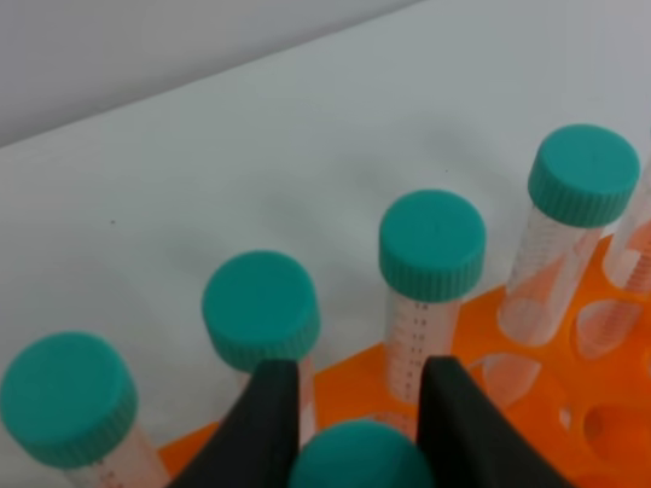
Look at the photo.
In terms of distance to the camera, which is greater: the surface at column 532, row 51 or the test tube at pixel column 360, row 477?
surface at column 532, row 51
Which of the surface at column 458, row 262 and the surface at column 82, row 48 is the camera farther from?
surface at column 82, row 48
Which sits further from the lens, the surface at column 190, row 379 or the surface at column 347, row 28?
surface at column 347, row 28
